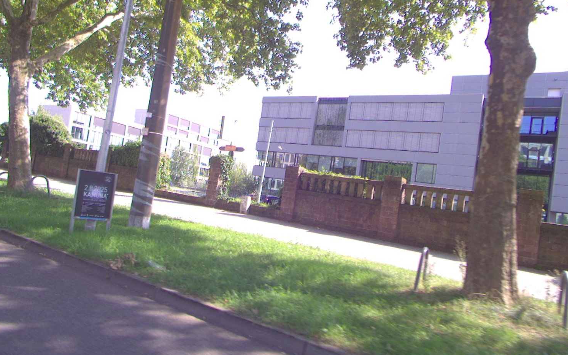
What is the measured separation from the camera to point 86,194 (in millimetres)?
7101

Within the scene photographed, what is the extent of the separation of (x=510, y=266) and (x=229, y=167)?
16283 millimetres

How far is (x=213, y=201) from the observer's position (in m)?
19.8

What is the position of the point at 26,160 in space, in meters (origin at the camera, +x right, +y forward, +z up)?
(-8.66, 12.77, 0.56)

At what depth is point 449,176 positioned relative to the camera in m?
45.9

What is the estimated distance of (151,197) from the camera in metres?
9.57

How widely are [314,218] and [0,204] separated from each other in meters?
11.4

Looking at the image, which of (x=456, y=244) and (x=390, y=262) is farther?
(x=456, y=244)

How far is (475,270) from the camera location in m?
5.62

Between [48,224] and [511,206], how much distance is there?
26.2 ft

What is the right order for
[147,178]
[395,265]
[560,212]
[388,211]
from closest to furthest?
[395,265] < [147,178] < [388,211] < [560,212]

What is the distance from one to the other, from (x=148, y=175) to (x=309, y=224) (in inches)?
348

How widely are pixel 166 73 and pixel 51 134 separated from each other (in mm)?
24519

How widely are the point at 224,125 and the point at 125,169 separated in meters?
8.08

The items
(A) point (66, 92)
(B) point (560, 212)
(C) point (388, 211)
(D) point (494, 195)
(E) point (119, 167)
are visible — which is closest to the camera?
(D) point (494, 195)

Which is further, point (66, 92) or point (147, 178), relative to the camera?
point (66, 92)

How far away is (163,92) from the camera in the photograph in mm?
9627

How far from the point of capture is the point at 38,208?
366 inches

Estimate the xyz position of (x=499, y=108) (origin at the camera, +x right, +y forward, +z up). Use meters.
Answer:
(3.22, 5.66, 0.99)

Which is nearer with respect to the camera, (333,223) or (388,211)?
(388,211)

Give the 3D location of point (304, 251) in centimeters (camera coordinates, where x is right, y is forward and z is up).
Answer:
(50, 918, -173)

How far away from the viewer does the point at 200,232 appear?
9665mm

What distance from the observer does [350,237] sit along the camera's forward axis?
1425cm
